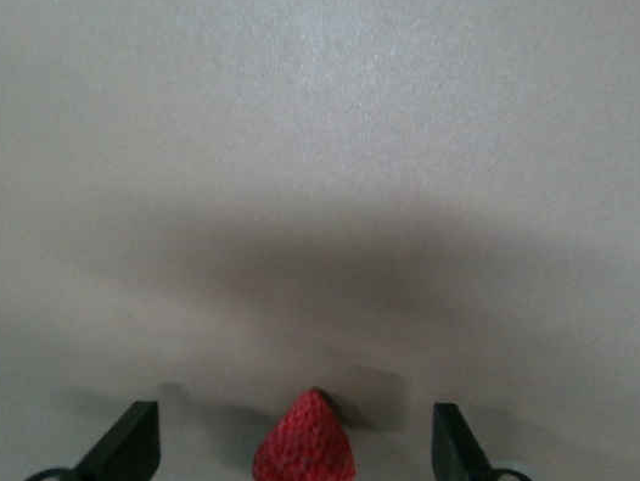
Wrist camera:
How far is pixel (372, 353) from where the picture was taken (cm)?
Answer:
15.5 cm
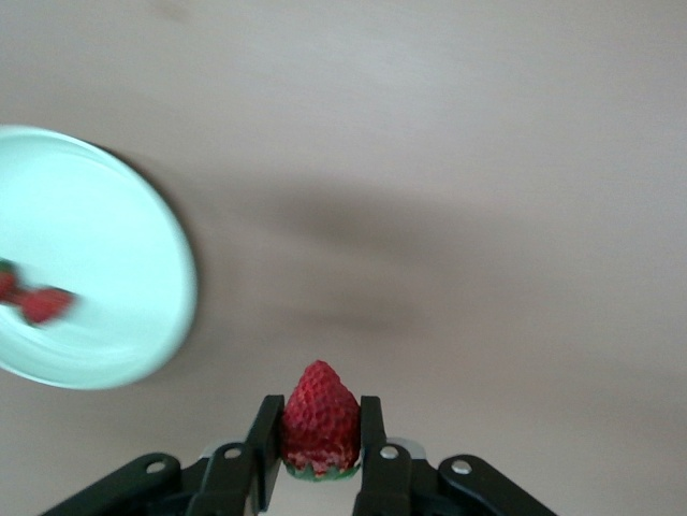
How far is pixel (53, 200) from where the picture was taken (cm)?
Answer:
30.9 cm
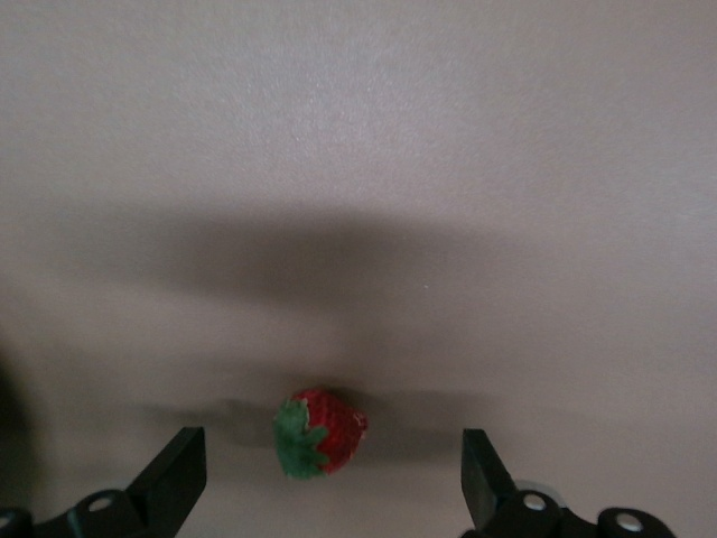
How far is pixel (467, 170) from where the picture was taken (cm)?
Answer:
16.0 cm
